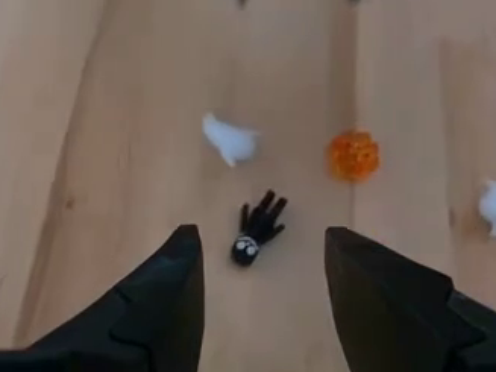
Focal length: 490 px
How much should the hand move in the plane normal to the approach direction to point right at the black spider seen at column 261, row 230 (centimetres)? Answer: Right: 0.4 cm / down: 4.4 cm
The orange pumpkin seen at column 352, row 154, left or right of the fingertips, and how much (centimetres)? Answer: Right: 4.8 cm
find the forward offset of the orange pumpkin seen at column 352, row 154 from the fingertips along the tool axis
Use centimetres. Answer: About 12.6 cm
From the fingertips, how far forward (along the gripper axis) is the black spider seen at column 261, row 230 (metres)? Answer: About 0.097 m
